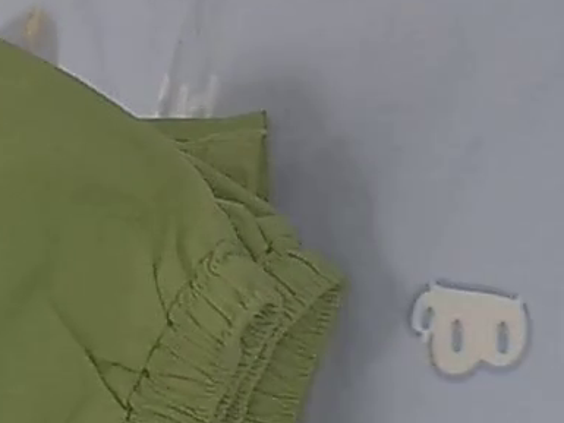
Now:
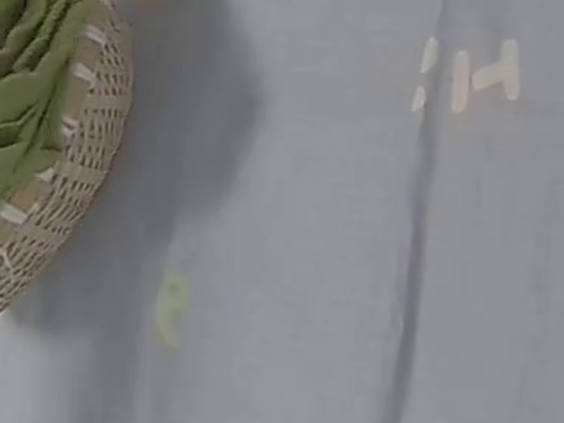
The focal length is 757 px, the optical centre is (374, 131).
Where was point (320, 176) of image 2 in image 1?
hidden
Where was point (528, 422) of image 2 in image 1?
hidden
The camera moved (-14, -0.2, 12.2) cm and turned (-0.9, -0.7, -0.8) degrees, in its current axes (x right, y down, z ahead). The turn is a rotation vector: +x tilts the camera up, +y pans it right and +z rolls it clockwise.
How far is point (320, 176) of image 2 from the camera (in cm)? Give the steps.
In image 1: hidden, so can't triangulate
Depth by eye ≈ 33.9 cm
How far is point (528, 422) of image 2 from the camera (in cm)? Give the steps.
In image 1: hidden, so can't triangulate
Depth by eye ≈ 23.9 cm
